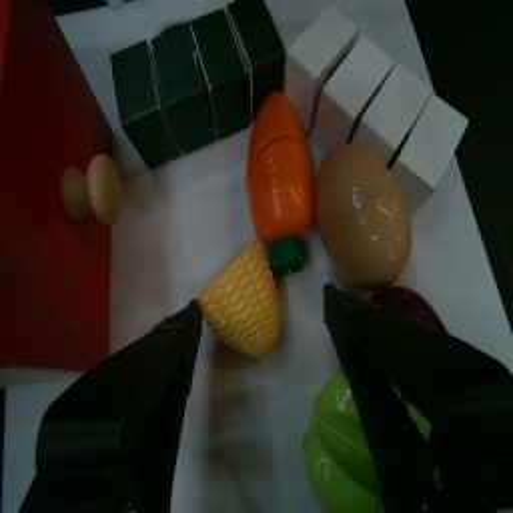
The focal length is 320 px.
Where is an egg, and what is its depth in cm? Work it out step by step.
Position in the image: (367, 217)
Opposite edges: (321, 230), (404, 202)
Size in the image = √((404 − 321)² + (230 − 202)²) = 88 px
Physical size ≈ 3.7 cm
Depth = focal length × physical size ÷ size in the image = 320 × 3.7 ÷ 88 = 13.5 cm
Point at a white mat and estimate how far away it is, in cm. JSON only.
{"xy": [149, 281], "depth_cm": 17.3}
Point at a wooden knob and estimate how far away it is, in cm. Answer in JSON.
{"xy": [89, 191], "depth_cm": 12.5}
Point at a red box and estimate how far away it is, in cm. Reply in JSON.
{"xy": [41, 201], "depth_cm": 11.3}
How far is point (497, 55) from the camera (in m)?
0.206
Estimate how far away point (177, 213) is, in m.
0.181
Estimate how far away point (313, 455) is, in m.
0.131
